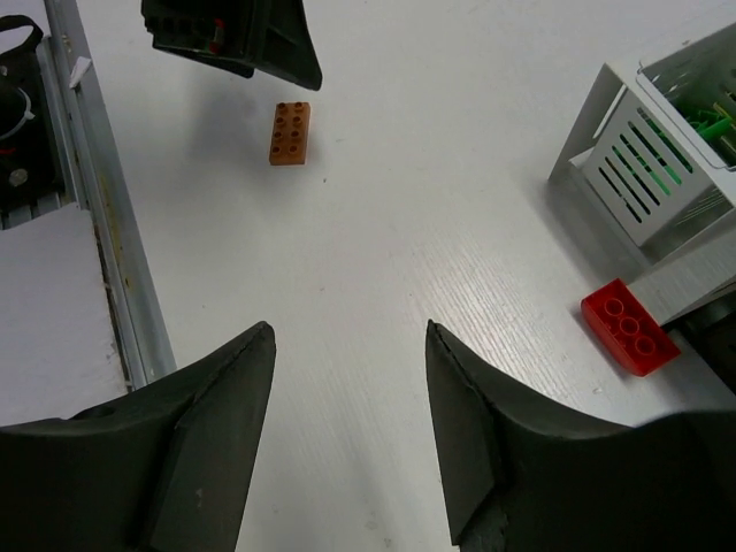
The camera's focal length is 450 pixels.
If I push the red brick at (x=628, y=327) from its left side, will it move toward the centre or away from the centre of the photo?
away from the centre
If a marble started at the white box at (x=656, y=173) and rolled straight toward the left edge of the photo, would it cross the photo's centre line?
yes
